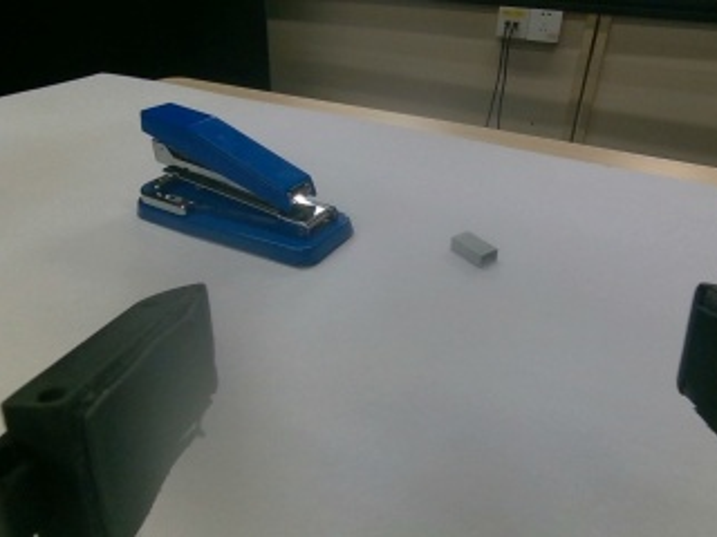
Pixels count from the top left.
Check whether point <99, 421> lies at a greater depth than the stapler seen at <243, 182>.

No.

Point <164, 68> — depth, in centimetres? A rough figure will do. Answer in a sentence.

Looking through the camera, point <164, 68> is about 107 cm away.

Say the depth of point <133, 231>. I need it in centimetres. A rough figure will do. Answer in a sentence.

In camera coordinates, point <133, 231> has a depth of 30 cm.

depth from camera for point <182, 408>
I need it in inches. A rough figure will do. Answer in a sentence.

The distance from the camera to point <182, 408> is 3 in.

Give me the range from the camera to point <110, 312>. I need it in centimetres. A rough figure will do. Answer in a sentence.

Point <110, 312> has a depth from the camera of 24 cm.

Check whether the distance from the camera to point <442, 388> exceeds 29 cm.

No.

